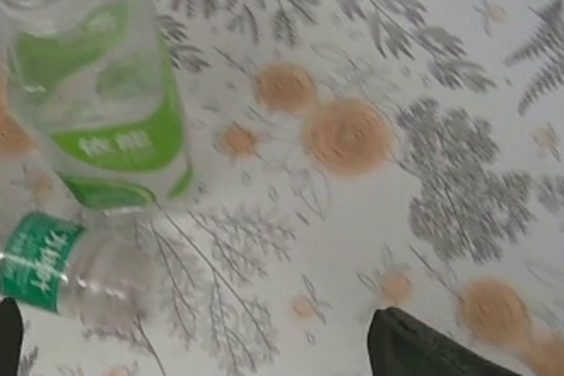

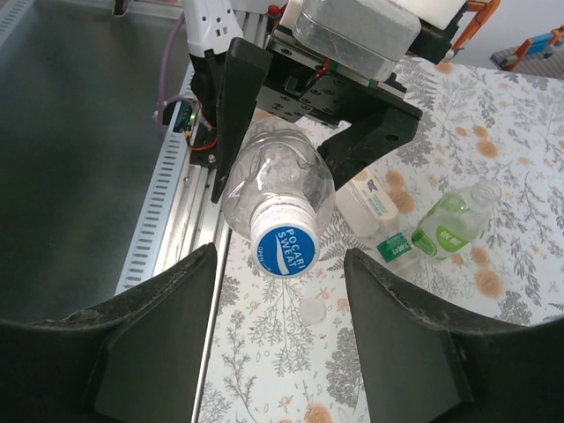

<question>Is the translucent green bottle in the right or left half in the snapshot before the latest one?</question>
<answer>Left</answer>
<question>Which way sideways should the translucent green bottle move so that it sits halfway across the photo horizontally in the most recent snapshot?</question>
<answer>Left</answer>
